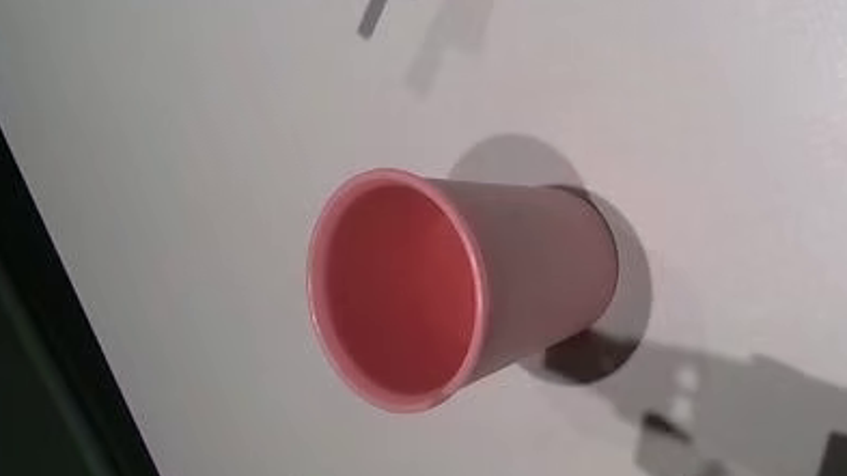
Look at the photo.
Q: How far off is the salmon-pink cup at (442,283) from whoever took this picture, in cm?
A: 28.4 cm
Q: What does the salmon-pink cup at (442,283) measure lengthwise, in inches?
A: 3.7 in
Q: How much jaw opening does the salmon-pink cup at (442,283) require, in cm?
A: 6.0 cm
